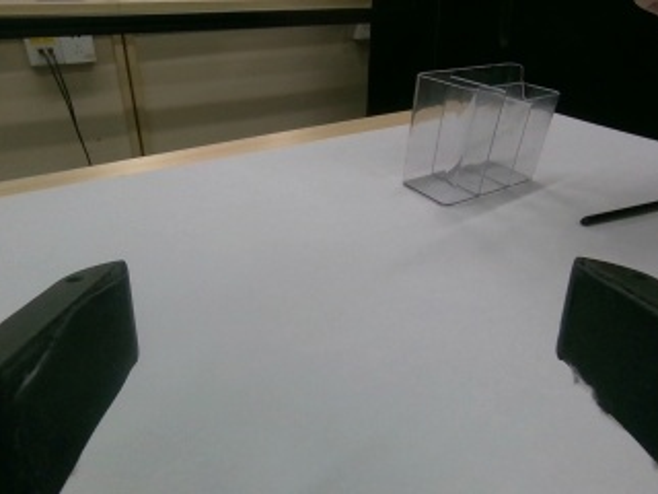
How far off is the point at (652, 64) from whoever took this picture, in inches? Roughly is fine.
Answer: 34 inches
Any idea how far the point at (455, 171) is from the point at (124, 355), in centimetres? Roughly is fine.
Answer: 34 centimetres
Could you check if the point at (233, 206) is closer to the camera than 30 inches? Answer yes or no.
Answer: yes
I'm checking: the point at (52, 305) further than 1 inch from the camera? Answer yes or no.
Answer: yes
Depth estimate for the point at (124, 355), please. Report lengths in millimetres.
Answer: 81 millimetres
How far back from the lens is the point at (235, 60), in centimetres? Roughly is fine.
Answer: 148 centimetres
